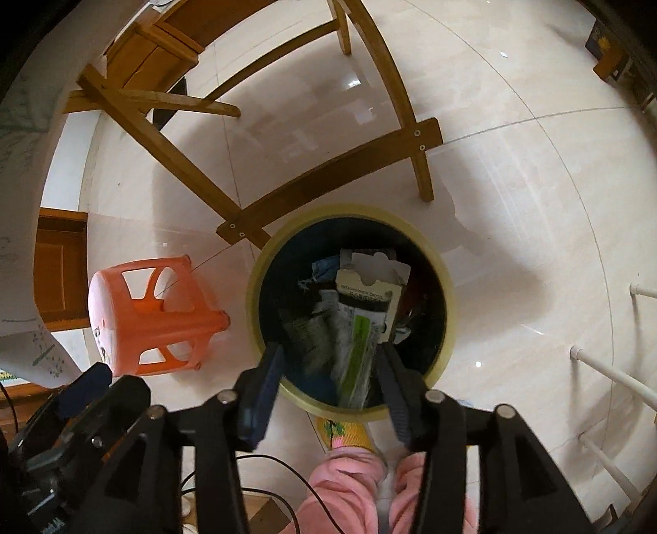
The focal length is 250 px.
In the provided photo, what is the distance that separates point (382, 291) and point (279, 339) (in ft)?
0.49

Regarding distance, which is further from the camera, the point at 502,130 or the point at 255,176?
the point at 255,176

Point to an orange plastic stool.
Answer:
[152,316]

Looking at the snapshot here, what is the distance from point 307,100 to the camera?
55.2 cm

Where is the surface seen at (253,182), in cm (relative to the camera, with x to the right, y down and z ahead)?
(-20.0, -26.3, 60.4)

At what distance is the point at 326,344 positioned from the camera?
35.2 cm

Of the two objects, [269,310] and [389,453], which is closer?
[269,310]

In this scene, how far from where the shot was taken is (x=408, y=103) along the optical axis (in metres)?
0.28

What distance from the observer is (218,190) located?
1.261 ft

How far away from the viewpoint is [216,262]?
64.8cm

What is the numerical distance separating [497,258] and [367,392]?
1.147 feet

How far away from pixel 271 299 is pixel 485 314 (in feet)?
1.28

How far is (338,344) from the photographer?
344mm

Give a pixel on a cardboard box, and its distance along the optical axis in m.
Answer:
(374, 288), 0.324 m

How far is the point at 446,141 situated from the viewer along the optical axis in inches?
16.97

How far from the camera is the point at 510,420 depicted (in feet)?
0.20

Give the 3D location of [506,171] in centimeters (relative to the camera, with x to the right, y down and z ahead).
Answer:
(36.7, -23.1, 38.8)

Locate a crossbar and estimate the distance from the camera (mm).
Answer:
[329,177], 361 mm

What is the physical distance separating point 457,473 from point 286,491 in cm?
84.8
